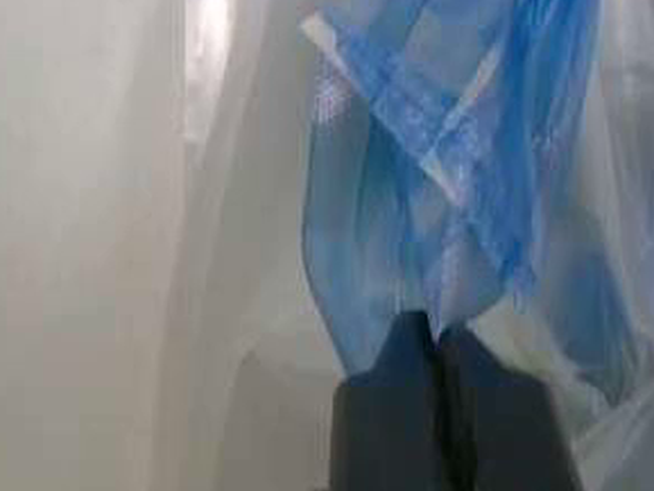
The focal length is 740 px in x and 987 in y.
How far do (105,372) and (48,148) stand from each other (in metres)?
0.065

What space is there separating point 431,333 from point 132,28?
17.3 centimetres

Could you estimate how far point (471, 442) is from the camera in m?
0.101

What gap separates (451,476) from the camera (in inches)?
3.95

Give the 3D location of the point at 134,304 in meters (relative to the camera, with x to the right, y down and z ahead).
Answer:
(-0.072, 0.017, 0.281)

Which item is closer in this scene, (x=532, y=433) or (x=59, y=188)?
(x=532, y=433)

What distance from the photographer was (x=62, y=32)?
262 millimetres

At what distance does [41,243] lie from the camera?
0.272 meters

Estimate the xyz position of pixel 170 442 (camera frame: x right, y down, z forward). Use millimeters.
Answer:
(-52, 49, 244)

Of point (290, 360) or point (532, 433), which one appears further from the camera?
point (290, 360)

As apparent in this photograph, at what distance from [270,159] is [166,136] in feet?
0.174

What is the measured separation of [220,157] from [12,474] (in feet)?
0.439

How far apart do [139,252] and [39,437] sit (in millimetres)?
68

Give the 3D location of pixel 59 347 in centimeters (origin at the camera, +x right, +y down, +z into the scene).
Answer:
(-10.0, 2.9, 27.9)

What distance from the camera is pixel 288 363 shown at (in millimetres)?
251

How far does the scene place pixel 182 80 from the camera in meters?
0.270

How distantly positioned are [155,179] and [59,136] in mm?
34

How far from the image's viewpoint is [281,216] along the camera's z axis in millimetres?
242

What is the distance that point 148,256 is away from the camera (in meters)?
0.279

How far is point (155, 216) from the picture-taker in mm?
277
